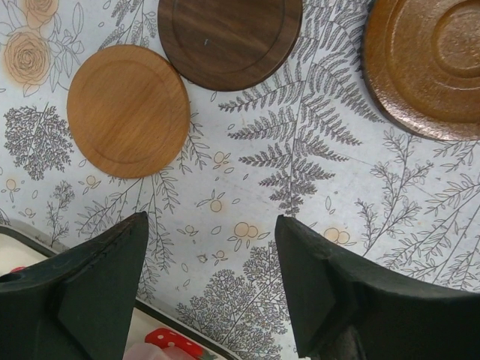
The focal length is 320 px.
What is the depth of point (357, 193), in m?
0.21
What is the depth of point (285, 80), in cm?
20.3
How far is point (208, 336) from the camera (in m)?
0.25
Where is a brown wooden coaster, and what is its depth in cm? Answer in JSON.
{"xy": [128, 103], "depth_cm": 22.0}
